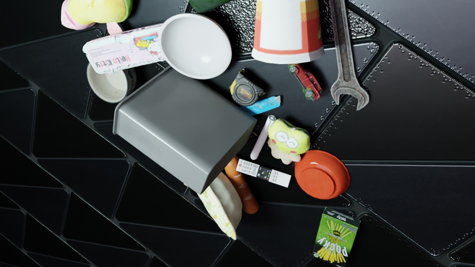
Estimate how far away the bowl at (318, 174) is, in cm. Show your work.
Opposite edges: (294, 174), (349, 174)
Physical size parallel to the image plane ≈ 11.5 cm
Apparent size = 349 − 294 = 55 px
Focal length ≈ 430 px
Distance from the camera = focal length × physical size / apparent size = 430 × 11.5 / 55 = 89.9 cm
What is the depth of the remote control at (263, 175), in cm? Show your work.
Opposite edges: (237, 164), (289, 181)
Physical size parallel to the image plane ≈ 12.5 cm
Apparent size = √((289 − 237)² + (181 − 164)²) = 55 px
Distance from the camera = focal length × physical size / apparent size = 430 × 12.5 / 55 = 97.7 cm
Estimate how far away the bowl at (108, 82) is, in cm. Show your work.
Opposite edges: (87, 80), (136, 80)
Physical size parallel to the image plane ≈ 11.3 cm
Apparent size = 136 − 87 = 49 px
Distance from the camera = focal length × physical size / apparent size = 430 × 11.3 / 49 = 99.2 cm
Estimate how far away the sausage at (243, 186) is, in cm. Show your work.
Opposite edges: (230, 161), (253, 214)
Physical size parallel to the image plane ≈ 13.8 cm
Apparent size = √((253 − 230)² + (214 − 161)²) = 58 px
Distance from the camera = focal length × physical size / apparent size = 430 × 13.8 / 58 = 102.3 cm
